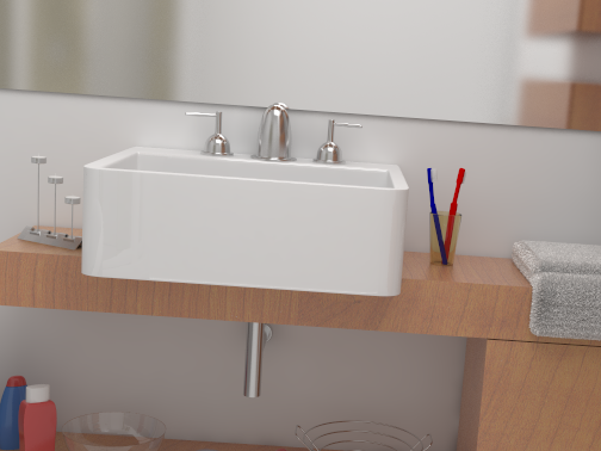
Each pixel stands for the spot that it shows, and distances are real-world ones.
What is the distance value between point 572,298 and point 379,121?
2.22 feet

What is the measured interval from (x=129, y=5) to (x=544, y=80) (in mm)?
1022

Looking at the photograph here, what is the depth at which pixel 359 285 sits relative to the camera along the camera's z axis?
6.98 ft

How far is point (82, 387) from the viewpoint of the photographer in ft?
9.06

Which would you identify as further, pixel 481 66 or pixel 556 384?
pixel 481 66

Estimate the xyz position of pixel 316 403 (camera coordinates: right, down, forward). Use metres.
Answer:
(0.04, 0.46, 2.74)

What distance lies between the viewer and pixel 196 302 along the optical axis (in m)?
2.34

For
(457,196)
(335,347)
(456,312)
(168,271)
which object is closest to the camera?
(168,271)

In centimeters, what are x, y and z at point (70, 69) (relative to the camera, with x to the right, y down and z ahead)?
(-56, -38, 263)

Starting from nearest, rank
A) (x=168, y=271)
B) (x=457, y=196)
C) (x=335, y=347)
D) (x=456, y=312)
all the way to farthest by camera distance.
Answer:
(x=168, y=271), (x=456, y=312), (x=457, y=196), (x=335, y=347)

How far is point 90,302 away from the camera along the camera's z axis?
7.72 ft

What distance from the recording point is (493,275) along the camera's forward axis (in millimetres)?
2416

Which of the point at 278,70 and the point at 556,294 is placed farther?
the point at 278,70

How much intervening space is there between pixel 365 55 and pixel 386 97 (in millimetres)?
113

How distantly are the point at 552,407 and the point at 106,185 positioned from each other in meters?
1.09

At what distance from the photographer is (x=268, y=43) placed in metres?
2.60

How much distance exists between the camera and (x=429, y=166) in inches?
104

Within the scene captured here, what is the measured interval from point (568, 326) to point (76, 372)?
1.27m

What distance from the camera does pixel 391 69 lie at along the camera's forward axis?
2.59 m

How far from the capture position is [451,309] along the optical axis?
2317 millimetres

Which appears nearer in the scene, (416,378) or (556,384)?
(556,384)

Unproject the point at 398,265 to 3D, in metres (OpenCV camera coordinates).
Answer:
(0.20, 0.08, 2.14)

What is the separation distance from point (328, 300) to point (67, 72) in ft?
2.89
